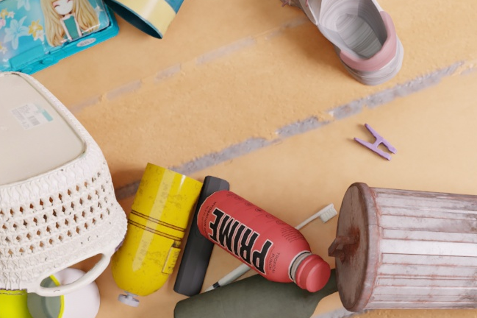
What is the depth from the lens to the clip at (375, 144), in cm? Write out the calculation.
Edges: (364, 126), (396, 151)
Real size across the view ≈ 4.7 cm
Size in pixels = √((396 - 364)² + (151 - 126)²) = 41 px
Focal length ≈ 670 px
Distance = focal length · real size / size in pixels = 670 · 4.7 / 41 = 76.8 cm
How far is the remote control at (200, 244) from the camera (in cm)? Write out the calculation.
Edges: (217, 177), (185, 295)
Real size across the view ≈ 14.8 cm
Size in pixels = √((217 - 185)² + (295 - 177)²) = 122 px
Distance = focal length · real size / size in pixels = 670 · 14.8 / 122 = 81.3 cm
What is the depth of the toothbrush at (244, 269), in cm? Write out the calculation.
Edges: (205, 292), (334, 206)
Real size across the view ≈ 18.4 cm
Size in pixels = √((334 - 205)² + (292 - 206)²) = 155 px
Distance = focal length · real size / size in pixels = 670 · 18.4 / 155 = 79.5 cm
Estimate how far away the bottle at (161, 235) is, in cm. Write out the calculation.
Edges: (177, 172), (129, 305)
Real size across the view ≈ 16.6 cm
Size in pixels = √((177 - 129)² + (305 - 172)²) = 141 px
Distance = focal length · real size / size in pixels = 670 · 16.6 / 141 = 78.9 cm
